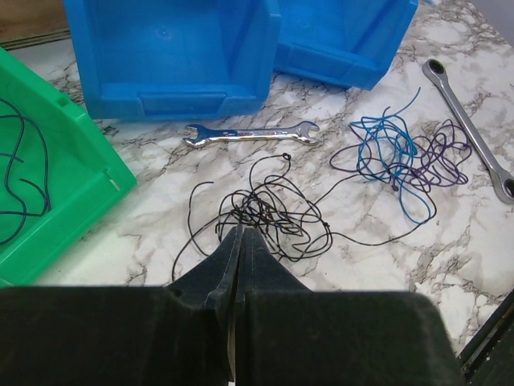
What is the separation between the fingertips and the green bin at column 73, row 161 in inches?
Answer: 7.8 inches.
Moving forward 5 inches along where it's aimed, does the hand stay short of the ratchet wrench at column 470, row 129? (yes/no)
Answer: Yes.
Is the ratchet wrench at column 470, row 129 to the gripper's left or to its right?
Answer: Right.
Is the small silver wrench at column 250, row 133 less than 14 inches away from the gripper tips or not? (yes/no)
Answer: Yes.
